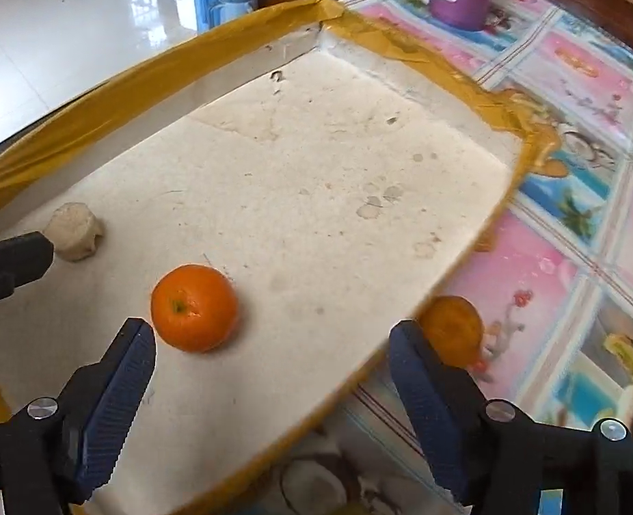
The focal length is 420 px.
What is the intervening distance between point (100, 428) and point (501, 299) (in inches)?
7.43

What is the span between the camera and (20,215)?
19.3cm

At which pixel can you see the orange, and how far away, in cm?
(193, 308), 15.6 cm

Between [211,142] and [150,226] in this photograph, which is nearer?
[150,226]

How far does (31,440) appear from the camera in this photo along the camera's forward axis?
6.1cm

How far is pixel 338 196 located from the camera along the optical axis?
22.4cm

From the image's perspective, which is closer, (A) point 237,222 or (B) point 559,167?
(A) point 237,222

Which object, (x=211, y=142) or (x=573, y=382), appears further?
(x=211, y=142)

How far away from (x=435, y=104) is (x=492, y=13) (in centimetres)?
24.7

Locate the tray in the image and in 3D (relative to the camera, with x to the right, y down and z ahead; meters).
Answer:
(161, 67), at (-0.087, -0.108, 0.211)

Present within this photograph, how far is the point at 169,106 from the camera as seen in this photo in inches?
9.16

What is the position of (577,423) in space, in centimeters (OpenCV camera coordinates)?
(13.0, 8.4, 16.7)

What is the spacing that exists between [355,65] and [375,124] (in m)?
0.06

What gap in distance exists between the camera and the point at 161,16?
1781mm

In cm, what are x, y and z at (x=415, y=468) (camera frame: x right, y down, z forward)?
(4.3, 8.8, 15.6)

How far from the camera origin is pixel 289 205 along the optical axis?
0.22m

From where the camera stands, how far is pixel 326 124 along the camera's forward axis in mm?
252

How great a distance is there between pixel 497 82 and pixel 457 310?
0.778 ft

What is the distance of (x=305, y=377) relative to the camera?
17.1 cm
